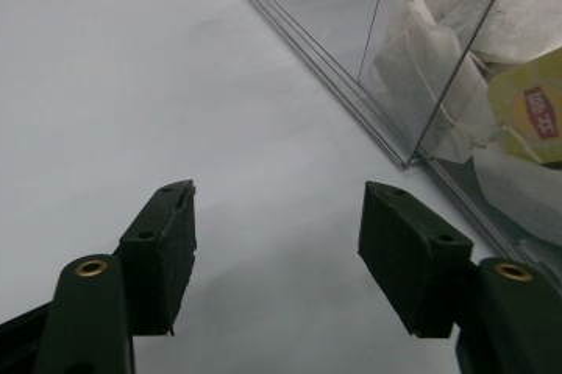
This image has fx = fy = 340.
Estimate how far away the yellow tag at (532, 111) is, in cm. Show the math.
Actual size: about 2.7 cm
Edge pixels: (532, 61), (532, 159)
Apparent size = 159 - 61 = 98 px
Distance = focal length * actual size / apparent size = 340 * 2.7 / 98 = 9.4 cm
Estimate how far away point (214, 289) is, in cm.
11.7
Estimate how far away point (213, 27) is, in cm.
22.6
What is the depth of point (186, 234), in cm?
9.1
